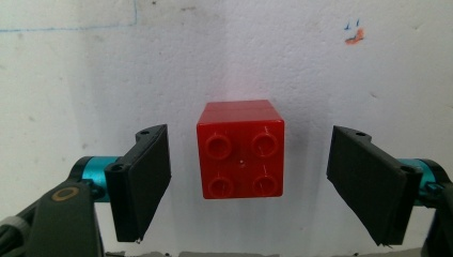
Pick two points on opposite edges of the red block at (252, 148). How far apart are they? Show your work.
Real size: about 3.0 cm
Edges: (198, 151), (283, 147)
Apparent size = sqrt((283 - 198)^2 + (151 - 147)^2) = 85 px
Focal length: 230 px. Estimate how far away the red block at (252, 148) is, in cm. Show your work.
Distance = focal length * real size / apparent size = 230 * 3.0 / 85 = 8.1 cm
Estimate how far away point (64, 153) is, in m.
0.13
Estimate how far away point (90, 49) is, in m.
0.11
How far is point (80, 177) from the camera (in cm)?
7.6
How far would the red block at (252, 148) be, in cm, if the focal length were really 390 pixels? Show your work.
Distance = focal length * real size / apparent size = 390 * 3.0 / 85 = 13.8 cm
